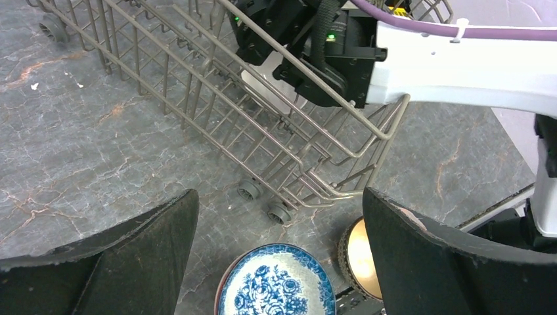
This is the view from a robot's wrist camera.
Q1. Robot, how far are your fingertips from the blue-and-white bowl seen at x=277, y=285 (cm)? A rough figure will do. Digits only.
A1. 21

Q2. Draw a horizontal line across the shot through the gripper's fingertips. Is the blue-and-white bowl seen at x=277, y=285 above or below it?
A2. below

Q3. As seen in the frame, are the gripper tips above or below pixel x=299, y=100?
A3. below

